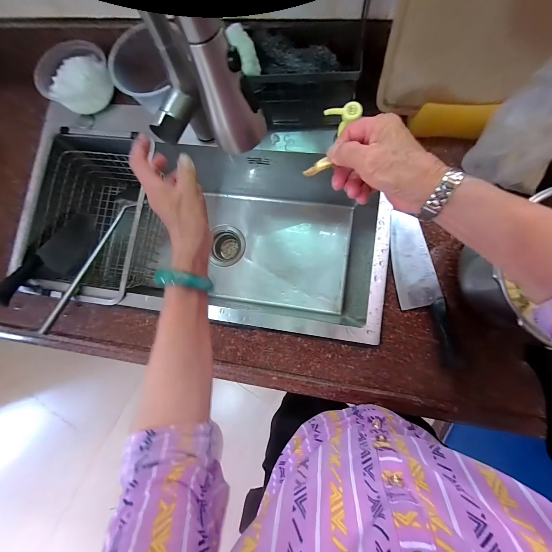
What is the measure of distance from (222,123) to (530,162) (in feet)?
1.465

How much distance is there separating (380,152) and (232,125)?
13.2 centimetres

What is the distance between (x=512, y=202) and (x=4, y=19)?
864mm

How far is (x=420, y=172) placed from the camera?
0.215m

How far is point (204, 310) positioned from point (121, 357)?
0.983ft

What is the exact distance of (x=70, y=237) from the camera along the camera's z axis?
593mm

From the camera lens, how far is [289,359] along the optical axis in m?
0.442

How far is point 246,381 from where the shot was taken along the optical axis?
1.467 feet

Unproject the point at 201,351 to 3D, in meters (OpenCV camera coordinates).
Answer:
(-0.082, 0.083, 0.283)

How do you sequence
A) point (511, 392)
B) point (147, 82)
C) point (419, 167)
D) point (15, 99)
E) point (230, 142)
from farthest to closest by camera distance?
1. point (15, 99)
2. point (147, 82)
3. point (511, 392)
4. point (230, 142)
5. point (419, 167)

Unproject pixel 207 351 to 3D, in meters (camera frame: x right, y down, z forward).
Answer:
(-0.077, 0.085, 0.291)

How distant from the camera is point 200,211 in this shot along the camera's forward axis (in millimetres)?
274

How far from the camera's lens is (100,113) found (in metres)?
0.529

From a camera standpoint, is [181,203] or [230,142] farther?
[181,203]

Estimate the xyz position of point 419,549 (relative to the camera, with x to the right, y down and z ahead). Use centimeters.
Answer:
(9.2, 17.5, 16.5)

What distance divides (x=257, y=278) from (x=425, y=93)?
47.2 centimetres

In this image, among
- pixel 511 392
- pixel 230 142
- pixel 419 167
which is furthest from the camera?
pixel 511 392

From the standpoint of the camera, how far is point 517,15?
32.1 centimetres

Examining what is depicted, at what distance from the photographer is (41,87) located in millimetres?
477

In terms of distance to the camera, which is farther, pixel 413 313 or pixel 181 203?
pixel 413 313

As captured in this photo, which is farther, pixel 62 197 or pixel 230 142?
pixel 62 197

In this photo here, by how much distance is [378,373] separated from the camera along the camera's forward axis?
0.420m

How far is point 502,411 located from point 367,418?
0.219 meters
